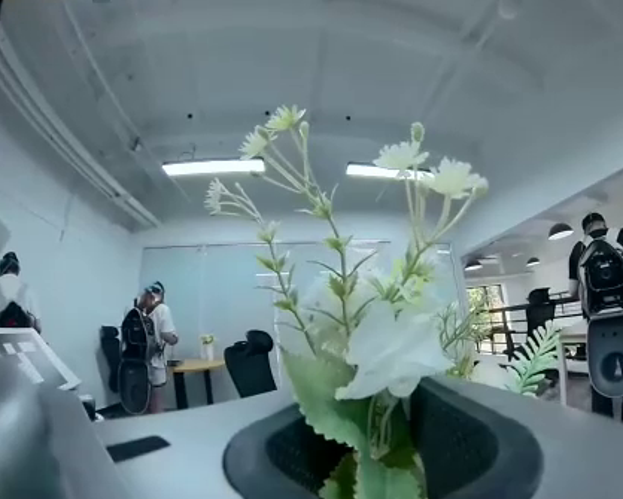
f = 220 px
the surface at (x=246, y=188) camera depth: 4.26 m
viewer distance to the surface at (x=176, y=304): 3.60 m
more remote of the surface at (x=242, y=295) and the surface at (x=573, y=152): the surface at (x=242, y=295)
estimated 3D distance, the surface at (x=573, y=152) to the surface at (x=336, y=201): 3.80 m
